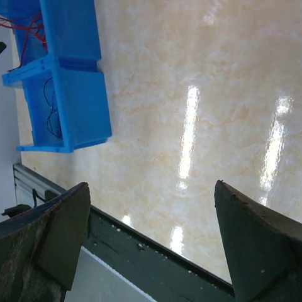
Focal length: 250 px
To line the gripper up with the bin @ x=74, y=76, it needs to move 14 cm left.
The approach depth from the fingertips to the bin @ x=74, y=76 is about 30 cm.
